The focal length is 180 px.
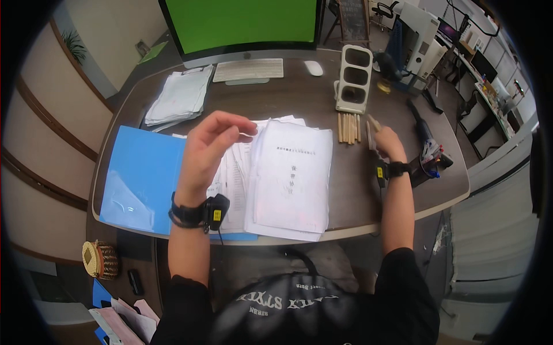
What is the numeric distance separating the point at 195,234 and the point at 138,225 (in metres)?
0.275

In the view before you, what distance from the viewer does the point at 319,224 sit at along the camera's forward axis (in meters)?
0.408

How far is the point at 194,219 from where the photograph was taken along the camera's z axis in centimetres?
27.4

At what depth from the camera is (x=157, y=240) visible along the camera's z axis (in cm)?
54.5

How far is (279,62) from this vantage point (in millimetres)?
635

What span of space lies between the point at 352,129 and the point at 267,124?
0.272 metres

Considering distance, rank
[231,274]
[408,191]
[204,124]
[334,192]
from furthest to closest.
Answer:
1. [231,274]
2. [334,192]
3. [408,191]
4. [204,124]

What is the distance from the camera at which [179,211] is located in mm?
261

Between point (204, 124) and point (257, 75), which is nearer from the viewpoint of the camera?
point (204, 124)

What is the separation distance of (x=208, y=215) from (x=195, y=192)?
0.180 feet

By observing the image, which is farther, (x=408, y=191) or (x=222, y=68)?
(x=222, y=68)

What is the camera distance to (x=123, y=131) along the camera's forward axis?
0.410 metres

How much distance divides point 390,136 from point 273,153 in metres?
0.319

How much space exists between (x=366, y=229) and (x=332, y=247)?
0.499 ft

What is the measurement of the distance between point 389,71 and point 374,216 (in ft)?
1.940

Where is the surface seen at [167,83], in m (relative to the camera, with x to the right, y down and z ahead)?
(-0.482, -0.415, 0.632)

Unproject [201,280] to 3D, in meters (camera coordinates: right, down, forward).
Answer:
(-0.154, 0.229, 0.309)

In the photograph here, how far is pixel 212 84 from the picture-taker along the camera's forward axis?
63.2 cm

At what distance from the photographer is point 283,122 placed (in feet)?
1.666

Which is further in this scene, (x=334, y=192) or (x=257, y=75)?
(x=257, y=75)

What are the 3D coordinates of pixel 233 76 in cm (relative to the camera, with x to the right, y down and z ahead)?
(-16.0, -39.2, 62.9)

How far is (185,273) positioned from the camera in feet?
0.940

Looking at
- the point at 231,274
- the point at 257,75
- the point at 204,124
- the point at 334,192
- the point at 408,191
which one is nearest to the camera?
the point at 204,124
